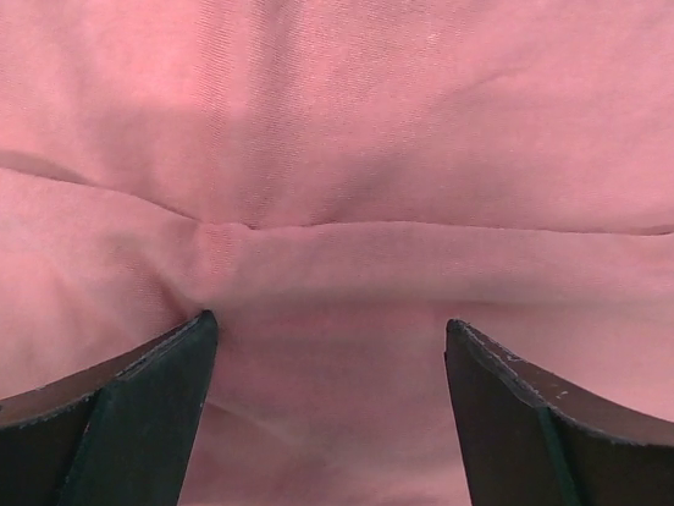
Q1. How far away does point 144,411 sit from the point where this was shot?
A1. 10.1 centimetres

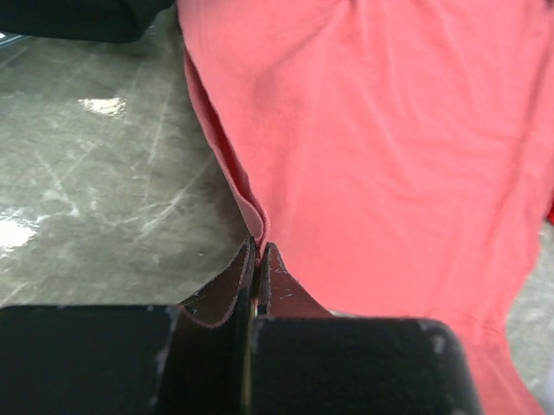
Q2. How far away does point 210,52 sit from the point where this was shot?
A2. 23.6 centimetres

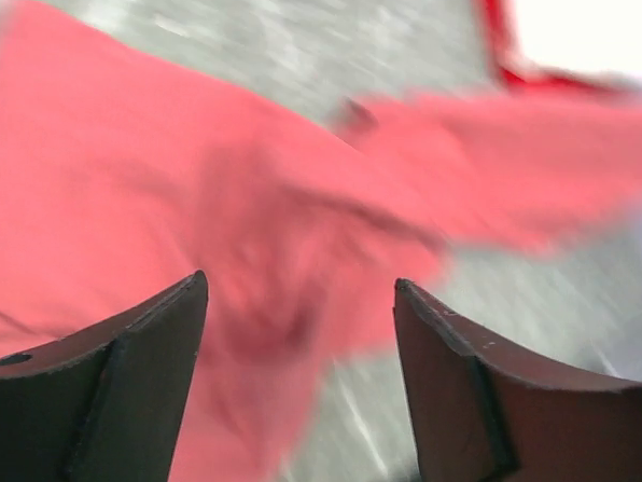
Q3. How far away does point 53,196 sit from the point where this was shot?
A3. 27.7 centimetres

